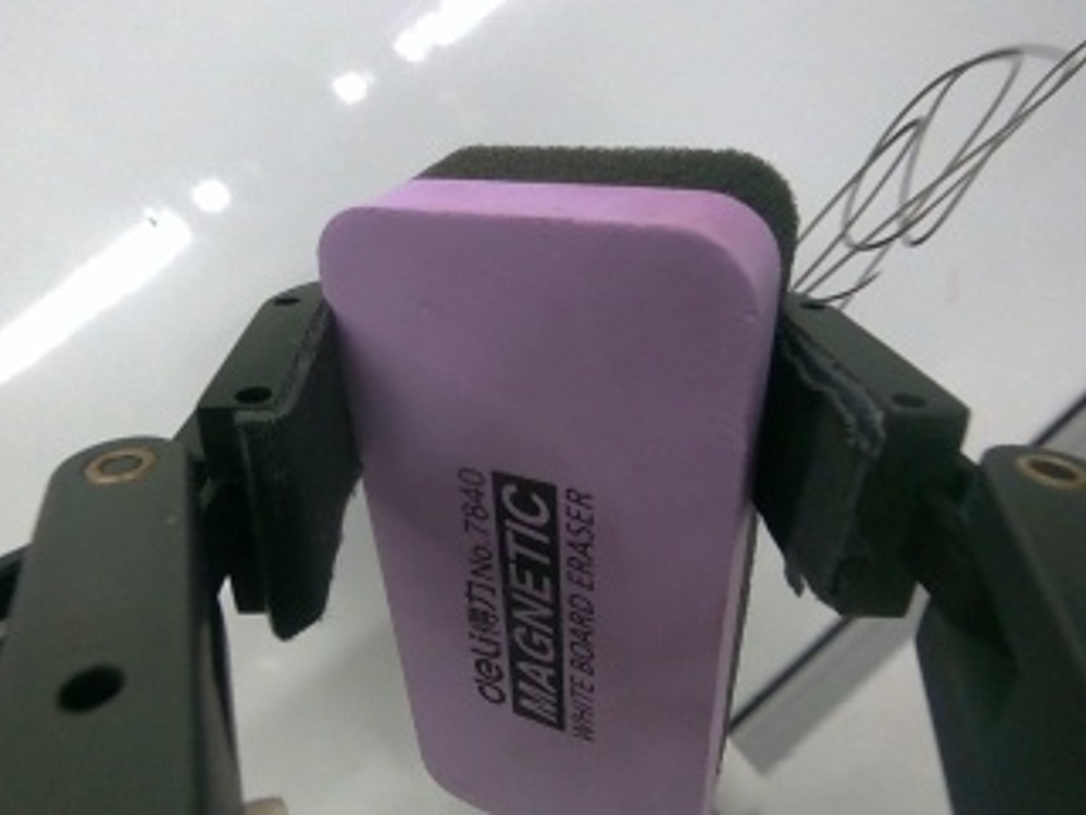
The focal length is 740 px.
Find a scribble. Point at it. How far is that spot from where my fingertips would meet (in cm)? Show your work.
Where the fingertips would meet: at (528, 375), depth ≈ 10.8 cm
Scribble: at (873, 229), depth ≈ 17.1 cm
Ahead = object depth - fingertip depth = 17.1 - 10.8 = 6.3 cm
Right of the fingertips ≈ 8.3 cm
Down from the fingertips ≈ -3.7 cm
Distance = √(ahead² + right² + down²) = √(6.3² + 8.3² + (-3.7)²) = 11.1 cm
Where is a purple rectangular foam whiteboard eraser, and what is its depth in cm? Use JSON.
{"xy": [551, 310], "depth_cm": 7.9}
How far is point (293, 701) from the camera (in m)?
0.15
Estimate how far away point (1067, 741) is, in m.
0.05
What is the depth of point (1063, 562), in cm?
5.8
